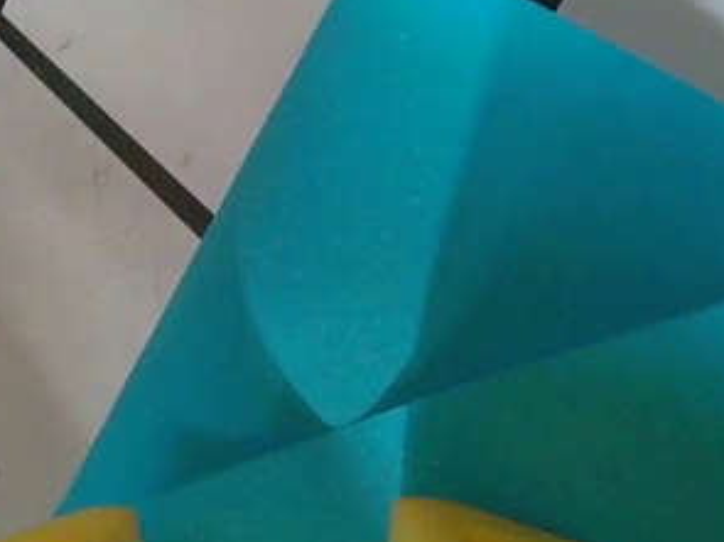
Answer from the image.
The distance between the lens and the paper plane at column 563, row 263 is 89 mm.
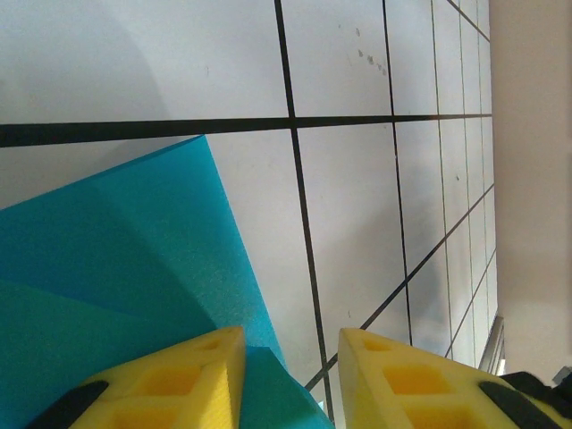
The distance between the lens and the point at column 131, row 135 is 81 mm.
